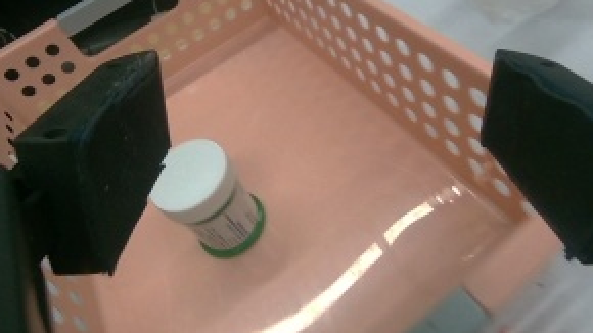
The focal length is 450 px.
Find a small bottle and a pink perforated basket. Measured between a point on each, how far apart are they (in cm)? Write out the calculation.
Small bottle: at (201, 197), depth: about 19.7 cm
Pink perforated basket: at (334, 92), depth: about 29.0 cm
Difference across the image: about 8.2 cm
Depth difference = 29.0 - 19.7 = 9.3 cm
Distance = sqrt(difference across the image^2 + depth difference^2) = sqrt(8.2^2 + 9.3^2) = 12.4 cm
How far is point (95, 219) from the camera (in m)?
0.073
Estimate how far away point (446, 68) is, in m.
0.181
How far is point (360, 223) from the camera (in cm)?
22.5
